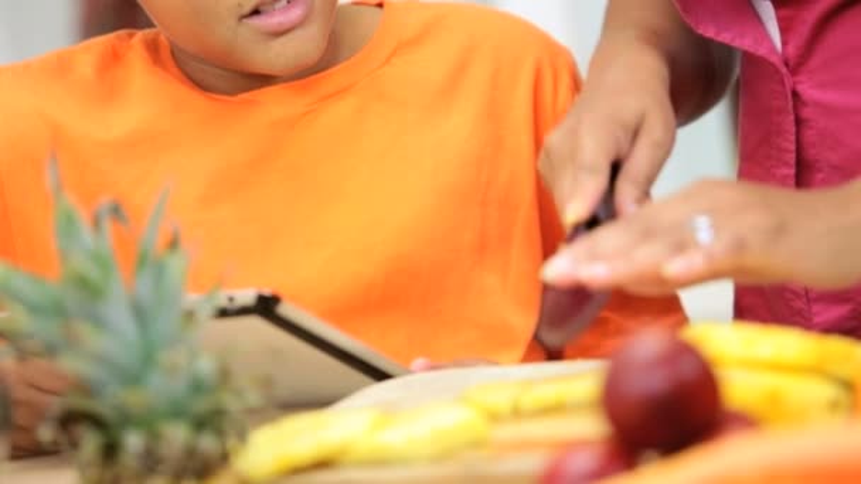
Kindly provide the distance between the knife near (574, 300) and the tablet near (292, 350). Reply in plain English.
Answer:
Straight line: 0.23 m.
what is distance of the knife to the camera
Reply in plain English.
Answer:
I'd say 1.68 m.
For a two-finger grasp, how wide is the dark red fruit near (660, 392)? Reply in plain English.
Answer:
Probably around 0.06 m.
